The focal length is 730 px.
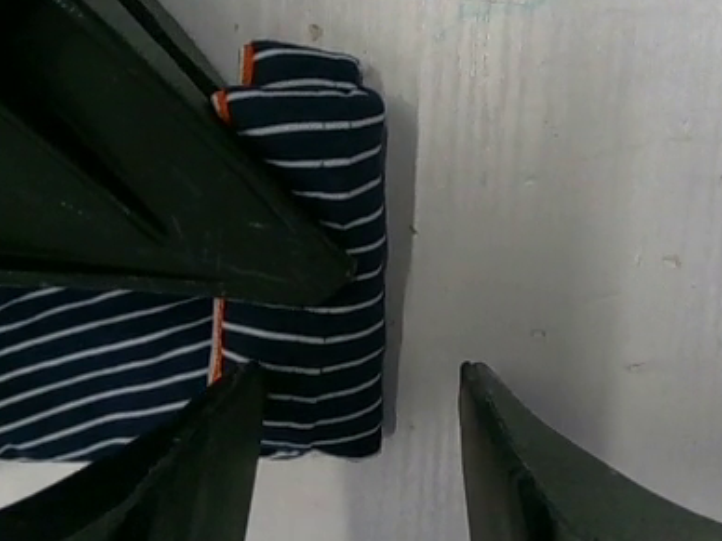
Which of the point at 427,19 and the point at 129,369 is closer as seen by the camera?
the point at 427,19

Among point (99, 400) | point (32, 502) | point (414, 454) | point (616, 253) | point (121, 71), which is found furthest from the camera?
point (99, 400)

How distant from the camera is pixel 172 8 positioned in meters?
0.177

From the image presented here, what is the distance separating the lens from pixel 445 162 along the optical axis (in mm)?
160

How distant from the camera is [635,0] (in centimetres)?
14.1

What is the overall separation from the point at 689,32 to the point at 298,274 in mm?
91

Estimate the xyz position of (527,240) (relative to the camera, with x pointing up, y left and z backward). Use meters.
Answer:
(0.007, -0.037, -0.157)

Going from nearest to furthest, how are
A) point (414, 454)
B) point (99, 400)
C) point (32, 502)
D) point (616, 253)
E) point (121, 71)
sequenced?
1. point (32, 502)
2. point (121, 71)
3. point (616, 253)
4. point (414, 454)
5. point (99, 400)

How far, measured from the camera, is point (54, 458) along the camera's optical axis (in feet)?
0.682

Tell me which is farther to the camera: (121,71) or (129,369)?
(129,369)

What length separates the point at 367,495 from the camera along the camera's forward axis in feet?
0.597

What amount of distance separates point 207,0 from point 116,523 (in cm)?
13.5

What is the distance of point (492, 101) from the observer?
0.506ft

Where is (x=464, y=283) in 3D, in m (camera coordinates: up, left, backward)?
(-0.003, -0.024, -0.163)

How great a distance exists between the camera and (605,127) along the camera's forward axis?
147mm

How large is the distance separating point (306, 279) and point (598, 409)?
0.071 m

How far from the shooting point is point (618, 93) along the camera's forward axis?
0.476 feet

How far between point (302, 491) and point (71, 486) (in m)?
0.108

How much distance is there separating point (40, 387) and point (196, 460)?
0.419 feet

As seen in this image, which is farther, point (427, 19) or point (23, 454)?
point (23, 454)

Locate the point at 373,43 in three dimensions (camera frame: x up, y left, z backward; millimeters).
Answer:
(51, -3, -161)

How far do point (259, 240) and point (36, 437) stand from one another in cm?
11.1

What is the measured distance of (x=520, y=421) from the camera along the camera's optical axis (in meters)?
0.108
